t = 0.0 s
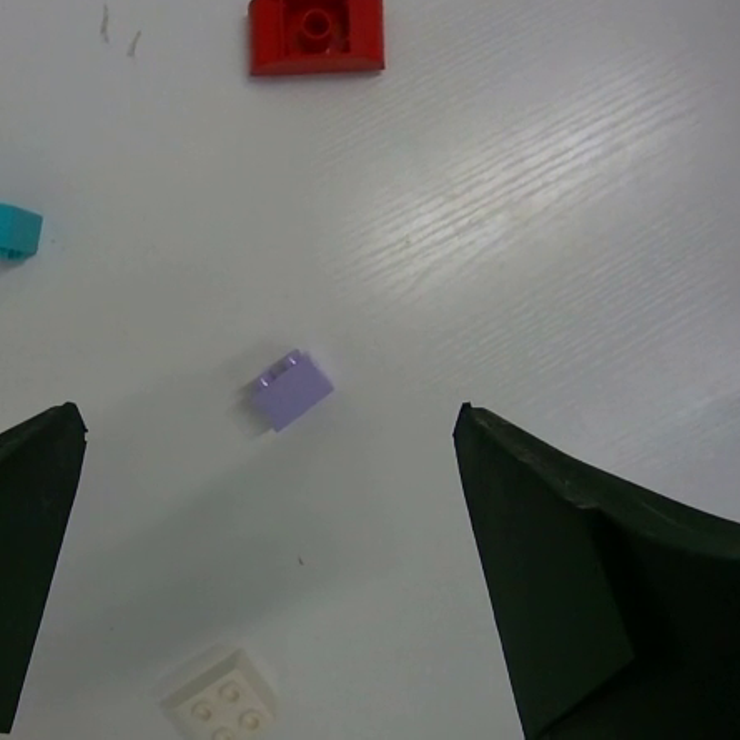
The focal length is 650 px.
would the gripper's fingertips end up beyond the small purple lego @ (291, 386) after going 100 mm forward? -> Yes.
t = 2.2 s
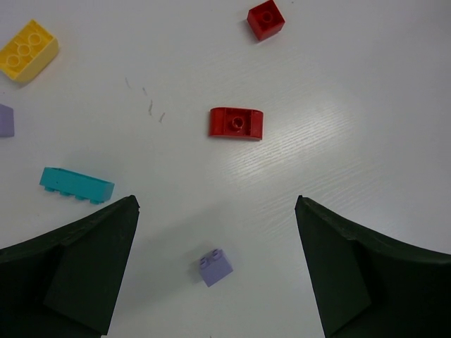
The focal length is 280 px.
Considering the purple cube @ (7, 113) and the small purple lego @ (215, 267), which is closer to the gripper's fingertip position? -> small purple lego
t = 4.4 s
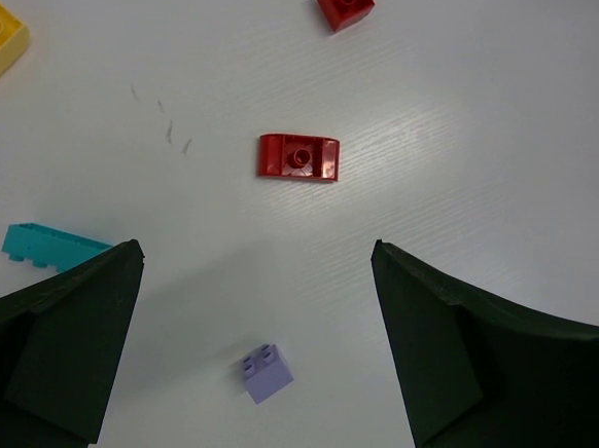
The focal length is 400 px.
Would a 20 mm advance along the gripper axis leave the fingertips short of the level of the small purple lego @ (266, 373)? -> No.
